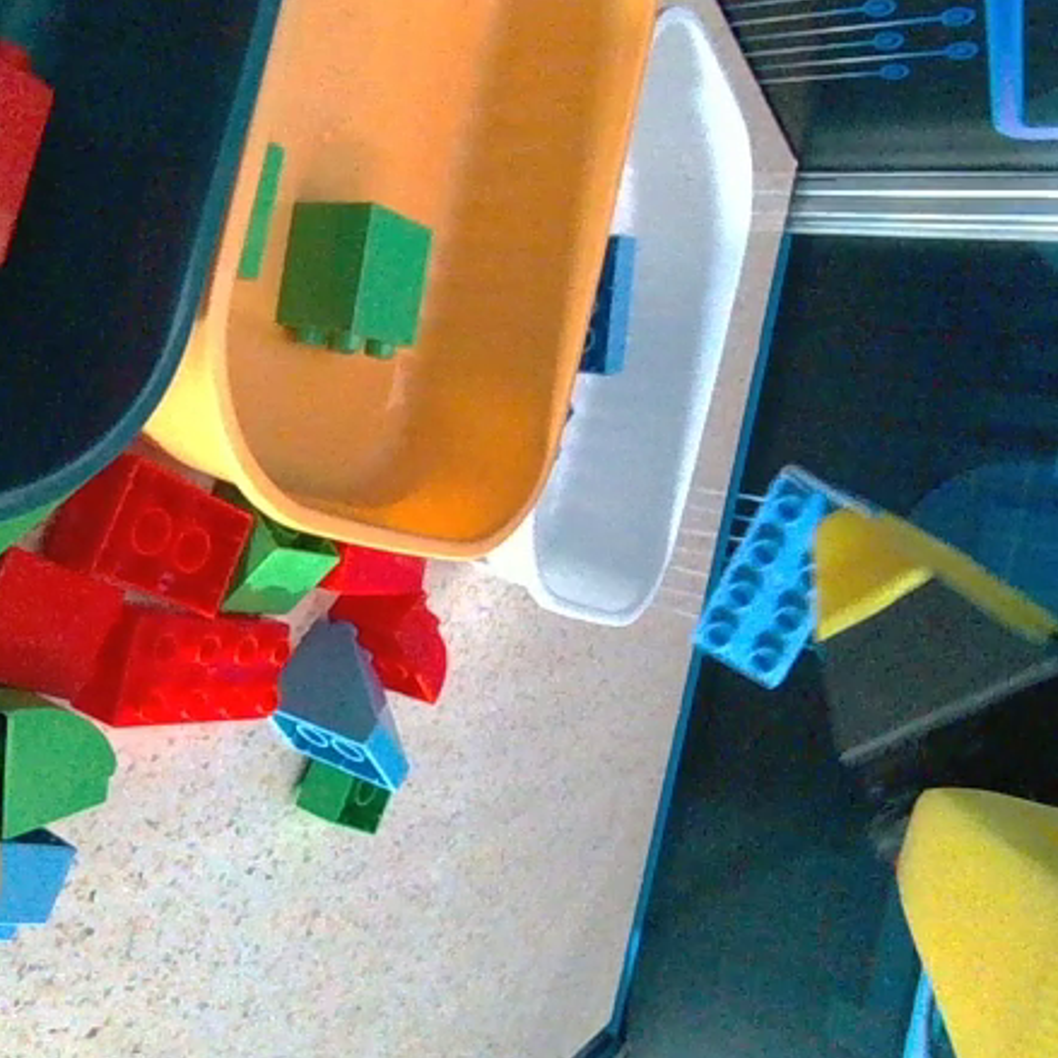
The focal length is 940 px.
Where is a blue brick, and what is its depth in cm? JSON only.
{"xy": [331, 716], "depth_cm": 31.0}
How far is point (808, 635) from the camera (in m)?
0.303
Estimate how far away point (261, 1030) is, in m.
0.362
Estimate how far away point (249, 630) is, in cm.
28.7
